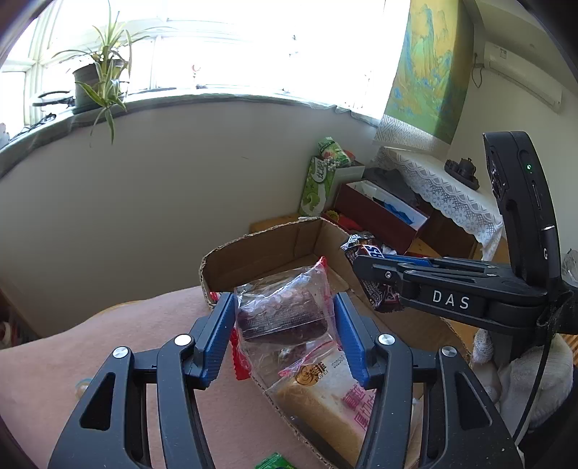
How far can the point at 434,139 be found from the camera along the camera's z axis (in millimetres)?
1239

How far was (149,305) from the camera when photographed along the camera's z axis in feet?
0.70

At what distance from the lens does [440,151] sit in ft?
4.64

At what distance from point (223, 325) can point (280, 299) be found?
1.34 inches

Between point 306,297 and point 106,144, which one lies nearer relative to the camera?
point 306,297

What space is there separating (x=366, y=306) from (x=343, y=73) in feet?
6.17

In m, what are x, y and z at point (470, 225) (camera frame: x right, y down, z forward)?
(0.780, -0.058, 0.693)

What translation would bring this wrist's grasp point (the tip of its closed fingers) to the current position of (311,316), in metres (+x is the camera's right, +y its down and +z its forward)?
(0.014, 0.005, -0.021)

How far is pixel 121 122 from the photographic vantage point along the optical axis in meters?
0.34

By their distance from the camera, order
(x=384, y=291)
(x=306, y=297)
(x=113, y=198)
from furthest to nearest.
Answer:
1. (x=113, y=198)
2. (x=384, y=291)
3. (x=306, y=297)

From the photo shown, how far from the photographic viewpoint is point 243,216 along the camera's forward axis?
0.74m

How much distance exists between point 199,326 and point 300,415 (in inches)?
4.03

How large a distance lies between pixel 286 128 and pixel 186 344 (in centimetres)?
67.4

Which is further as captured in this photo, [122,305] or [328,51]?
[328,51]

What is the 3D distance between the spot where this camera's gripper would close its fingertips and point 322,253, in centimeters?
17.8

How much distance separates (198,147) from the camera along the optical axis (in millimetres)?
502

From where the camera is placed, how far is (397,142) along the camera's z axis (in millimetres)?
972

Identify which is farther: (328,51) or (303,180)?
(328,51)

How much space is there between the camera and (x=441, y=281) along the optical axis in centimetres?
8.2

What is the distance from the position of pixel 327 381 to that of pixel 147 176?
0.56m

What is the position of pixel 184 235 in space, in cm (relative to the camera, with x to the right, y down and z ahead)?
(-30.7, -1.2, 63.0)

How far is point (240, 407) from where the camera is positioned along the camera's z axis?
0.502 feet

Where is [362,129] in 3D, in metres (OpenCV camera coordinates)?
(0.324, -0.460, 0.811)

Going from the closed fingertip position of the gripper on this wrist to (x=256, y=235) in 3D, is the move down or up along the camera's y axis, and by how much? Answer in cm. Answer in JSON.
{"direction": "up", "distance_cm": 3.9}

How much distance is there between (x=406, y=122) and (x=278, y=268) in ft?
3.62

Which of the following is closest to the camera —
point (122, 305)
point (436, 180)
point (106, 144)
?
point (122, 305)

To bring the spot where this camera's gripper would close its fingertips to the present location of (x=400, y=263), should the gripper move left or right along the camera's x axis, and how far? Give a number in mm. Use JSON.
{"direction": "right", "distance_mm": 75}
